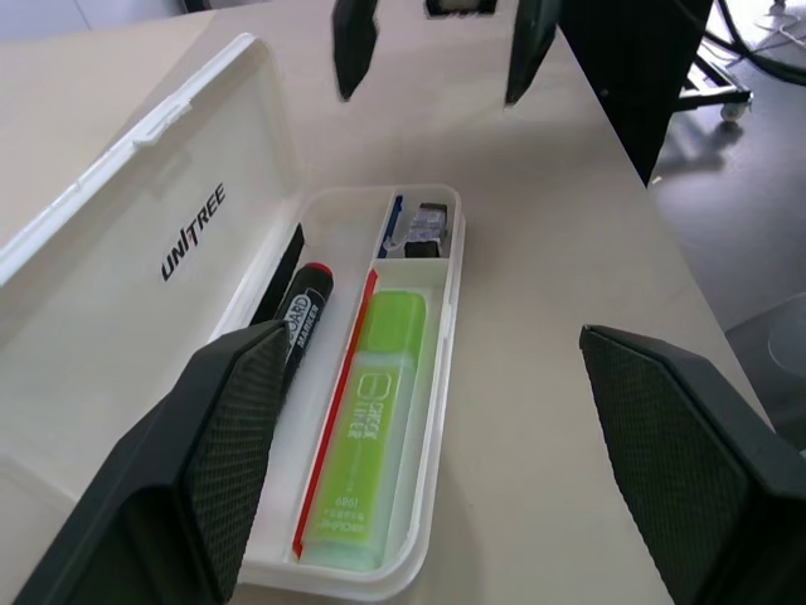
Looking through the camera, the lime-green highlighter is about 14.8 centimetres away.
For the lime-green highlighter, the width is 2.4 centimetres.
